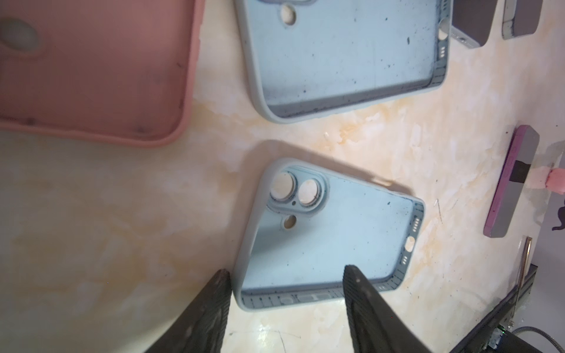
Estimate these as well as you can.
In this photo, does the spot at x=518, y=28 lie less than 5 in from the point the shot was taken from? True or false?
false
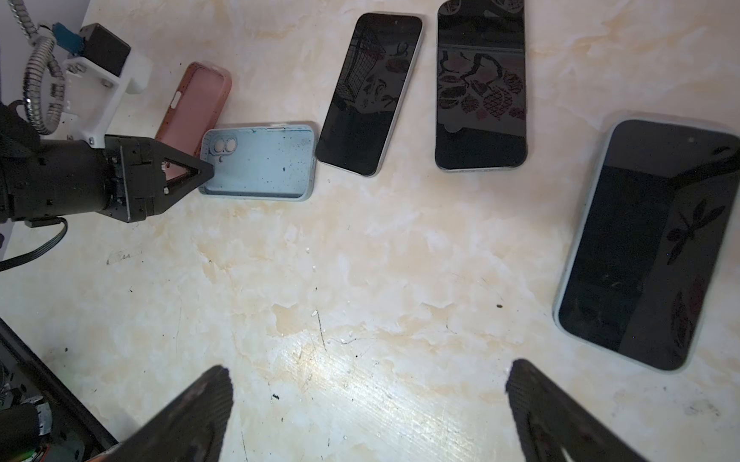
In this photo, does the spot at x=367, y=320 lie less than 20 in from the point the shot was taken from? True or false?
true
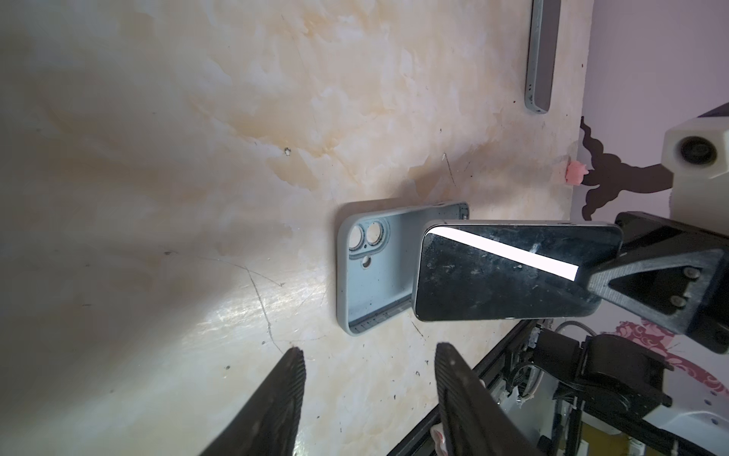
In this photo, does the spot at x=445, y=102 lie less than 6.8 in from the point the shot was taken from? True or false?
false
